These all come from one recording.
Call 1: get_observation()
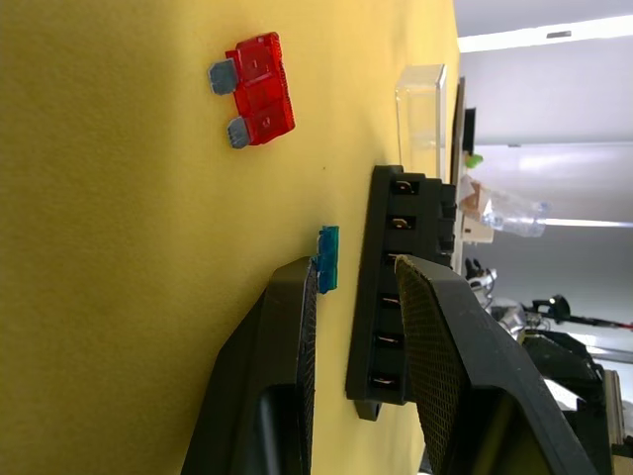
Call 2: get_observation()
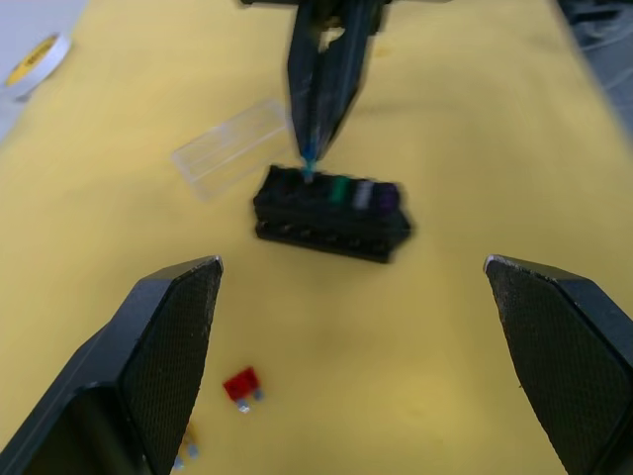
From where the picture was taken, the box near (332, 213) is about 0.225m away.
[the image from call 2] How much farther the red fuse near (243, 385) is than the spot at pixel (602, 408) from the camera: 0.153m.
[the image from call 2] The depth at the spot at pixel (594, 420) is 0.063m.
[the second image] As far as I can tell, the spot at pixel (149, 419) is 0.063m from the camera.
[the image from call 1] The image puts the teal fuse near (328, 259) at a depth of 0.110m.
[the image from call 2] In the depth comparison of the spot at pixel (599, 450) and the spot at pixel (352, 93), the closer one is the spot at pixel (599, 450).
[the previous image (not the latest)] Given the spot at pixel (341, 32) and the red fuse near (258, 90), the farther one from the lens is the spot at pixel (341, 32).
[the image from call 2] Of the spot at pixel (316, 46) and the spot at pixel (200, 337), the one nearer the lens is the spot at pixel (200, 337).
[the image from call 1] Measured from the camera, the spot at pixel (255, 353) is 0.066m away.
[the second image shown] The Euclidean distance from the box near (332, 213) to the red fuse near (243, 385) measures 0.109m.
